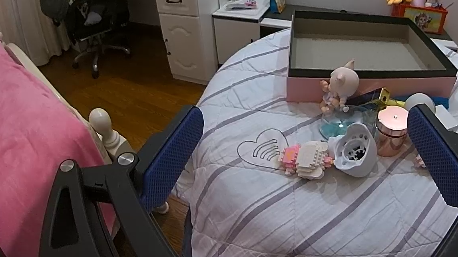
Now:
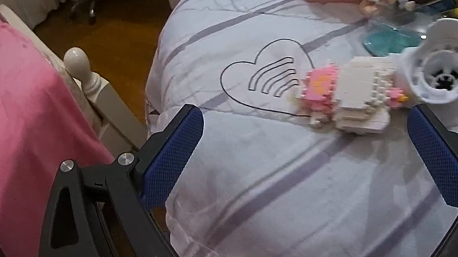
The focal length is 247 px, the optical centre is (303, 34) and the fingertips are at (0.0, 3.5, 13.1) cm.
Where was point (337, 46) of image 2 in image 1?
[303, 132]
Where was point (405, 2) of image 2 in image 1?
[343, 107]
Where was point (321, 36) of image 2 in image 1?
[294, 126]
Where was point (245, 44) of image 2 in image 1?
[250, 131]
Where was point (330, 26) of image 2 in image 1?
[300, 119]
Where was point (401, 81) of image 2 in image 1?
[332, 154]
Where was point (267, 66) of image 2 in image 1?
[262, 143]
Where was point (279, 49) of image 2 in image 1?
[269, 134]
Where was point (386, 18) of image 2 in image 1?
[334, 115]
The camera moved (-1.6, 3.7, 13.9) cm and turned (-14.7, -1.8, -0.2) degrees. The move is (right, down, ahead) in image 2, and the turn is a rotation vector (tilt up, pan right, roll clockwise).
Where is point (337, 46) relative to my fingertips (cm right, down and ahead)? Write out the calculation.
In image 1: (303, 132)
Lens distortion: small
Without the rotation = (303, 132) rotated by (14.7, 1.8, 0.2) degrees = (310, 64)
Shift in x = 310 - 337 = -27 px
Pixels from centre = 310 - 303 = 7 px
Depth = (focal length * move right - pixels from centre * move ahead) / shift = (247 * (-1.6) - 7 * 13.9) / (-27) = (-395.2 - 97.3) / (-27) = -492.5 / (-27) = 18.2 cm
Right of the camera = (x - centre x) * depth / focal length = (337 - 303) * 18.2 / 247 = 2.5 cm
Down from the camera = (y - centre y) * depth / focal length = (46 - 34) * 18.2 / 247 = 0.9 cm
From the fingertips = (right, down, depth) - fingertips = (2.5, 0.9, 18.2) - (0.0, 3.5, 13.1) = (2.5, -2.6, 5.1) cm
Would closing now pinch that exact spot? no
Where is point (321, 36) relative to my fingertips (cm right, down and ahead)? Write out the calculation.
In image 1: (294, 126)
Lens distortion: too large to triangulate
Estimated depth: about 18.9 cm
Right of the camera = (x - centre x) * depth / focal length = (321 - 303) * 18.9 / 247 = 1.4 cm
Down from the camera = (y - centre y) * depth / focal length = (36 - 34) * 18.9 / 247 = 0.2 cm
From the fingertips = (right, down, depth) - fingertips = (1.4, 0.2, 18.9) - (0.0, 3.5, 13.1) = (1.4, -3.3, 5.8) cm
Would closing now pinch that exact spot? no
